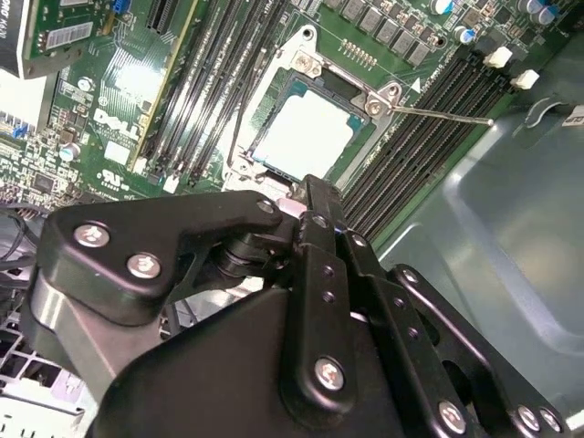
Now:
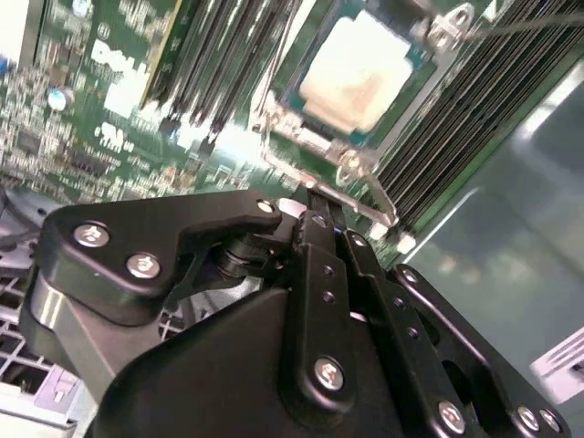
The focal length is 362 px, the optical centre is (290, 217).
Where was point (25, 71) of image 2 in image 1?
[41, 131]
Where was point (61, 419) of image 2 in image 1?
[71, 407]
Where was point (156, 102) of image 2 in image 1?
[146, 159]
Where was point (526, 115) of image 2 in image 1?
[455, 164]
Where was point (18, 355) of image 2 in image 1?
[36, 355]
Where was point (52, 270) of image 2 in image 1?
on the gripper
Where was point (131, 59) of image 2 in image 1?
[125, 123]
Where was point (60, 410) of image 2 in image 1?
[71, 400]
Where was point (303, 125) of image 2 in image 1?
[266, 173]
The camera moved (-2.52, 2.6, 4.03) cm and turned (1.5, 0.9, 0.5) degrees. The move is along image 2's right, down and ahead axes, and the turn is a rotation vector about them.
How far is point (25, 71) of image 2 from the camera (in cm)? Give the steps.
Match in image 1: (41, 131)
Lens distortion: small
With the camera's turn undone = (41, 131) rotated by (-1.5, -0.9, -0.5) degrees = (33, 142)
Shift in y = 142 − 71 = 71 px
Pixels from centre = 142 − 217 = -75 px
Depth = (focal length × move down − pixels from centre × move ahead) ÷ shift = (362 × 2.6 − (-75) × 4.03) ÷ 71 = (941.2 − (-302.25)) ÷ 71 = 1243.45 ÷ 71 = 17.5 cm
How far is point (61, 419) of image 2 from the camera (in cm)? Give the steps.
Match in image 1: (71, 407)
Lens distortion: small
With the camera's turn undone = (71, 407) rotated by (-1.5, -0.9, -0.5) degrees = (62, 423)
Shift in y = 423 − 419 = 4 px, too small to triangulate
Depth by eye ≈ 19.0 cm
